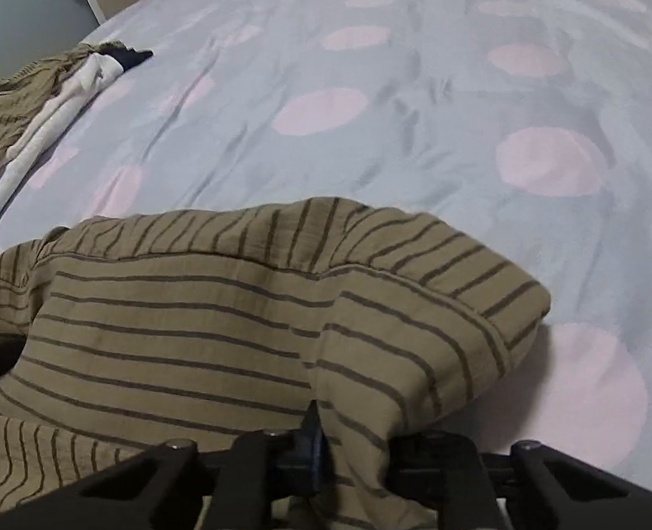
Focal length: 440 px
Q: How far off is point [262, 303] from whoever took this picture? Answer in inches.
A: 6.2
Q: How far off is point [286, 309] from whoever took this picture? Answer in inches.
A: 6.1
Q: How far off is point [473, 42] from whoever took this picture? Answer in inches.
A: 13.9
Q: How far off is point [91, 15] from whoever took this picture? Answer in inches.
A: 66.0
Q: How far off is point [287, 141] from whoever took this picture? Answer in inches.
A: 12.0
